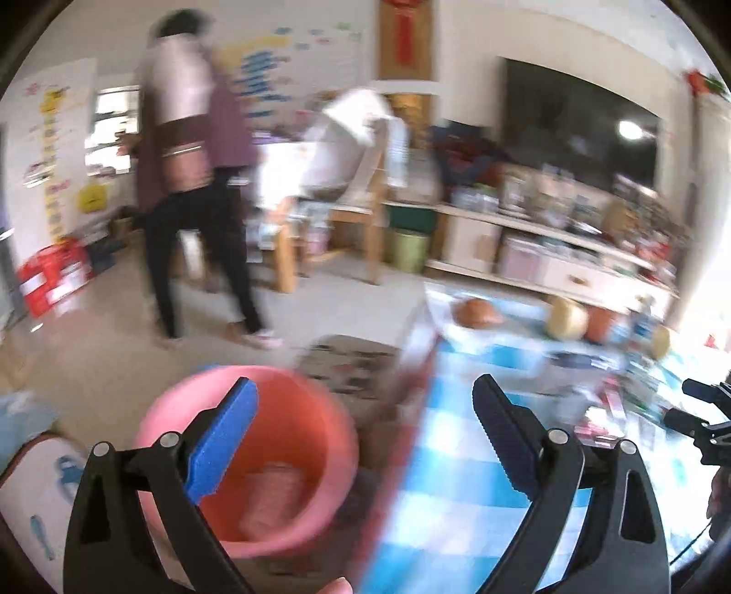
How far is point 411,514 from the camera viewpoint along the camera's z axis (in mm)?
206

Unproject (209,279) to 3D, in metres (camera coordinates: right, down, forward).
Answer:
(-0.897, -0.130, 1.421)

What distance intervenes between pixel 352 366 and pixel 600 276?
152.3 cm

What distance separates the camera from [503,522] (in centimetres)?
18.8

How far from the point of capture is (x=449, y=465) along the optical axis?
0.835 feet

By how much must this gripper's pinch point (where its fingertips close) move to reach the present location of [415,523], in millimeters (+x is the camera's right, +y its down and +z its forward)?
(45, 169, 67)

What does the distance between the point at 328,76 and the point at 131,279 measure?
2.10m

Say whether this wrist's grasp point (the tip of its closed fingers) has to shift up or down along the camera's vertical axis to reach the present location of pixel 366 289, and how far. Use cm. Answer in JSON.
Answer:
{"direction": "up", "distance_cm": 10.3}

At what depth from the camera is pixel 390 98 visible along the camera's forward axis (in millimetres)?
1434

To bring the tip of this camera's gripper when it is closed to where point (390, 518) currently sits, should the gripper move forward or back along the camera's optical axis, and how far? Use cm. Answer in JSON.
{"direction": "forward", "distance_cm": 7.1}

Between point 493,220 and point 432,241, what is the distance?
1.275 ft

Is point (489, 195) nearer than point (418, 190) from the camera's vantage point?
Yes

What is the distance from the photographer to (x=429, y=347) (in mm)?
430

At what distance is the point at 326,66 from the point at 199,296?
1.76 m

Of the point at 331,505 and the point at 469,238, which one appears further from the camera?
the point at 469,238

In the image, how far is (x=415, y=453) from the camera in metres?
0.27

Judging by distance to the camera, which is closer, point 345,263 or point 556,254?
point 556,254

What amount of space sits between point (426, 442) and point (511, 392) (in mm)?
153

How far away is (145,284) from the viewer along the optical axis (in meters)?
1.54

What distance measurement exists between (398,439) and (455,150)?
149.6 cm

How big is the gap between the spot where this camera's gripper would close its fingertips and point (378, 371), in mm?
522

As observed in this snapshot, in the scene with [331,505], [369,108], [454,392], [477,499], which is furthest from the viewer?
[369,108]

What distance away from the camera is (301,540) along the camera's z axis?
0.16 metres

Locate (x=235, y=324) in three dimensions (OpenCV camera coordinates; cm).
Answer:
(-62.0, 10.3, 121.3)

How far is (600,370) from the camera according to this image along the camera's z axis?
298 mm

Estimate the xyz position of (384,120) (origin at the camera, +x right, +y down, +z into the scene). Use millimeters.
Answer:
(80, -837, 1097)

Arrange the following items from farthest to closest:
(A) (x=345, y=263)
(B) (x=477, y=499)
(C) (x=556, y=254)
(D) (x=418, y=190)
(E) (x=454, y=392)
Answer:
(A) (x=345, y=263) → (D) (x=418, y=190) → (C) (x=556, y=254) → (E) (x=454, y=392) → (B) (x=477, y=499)
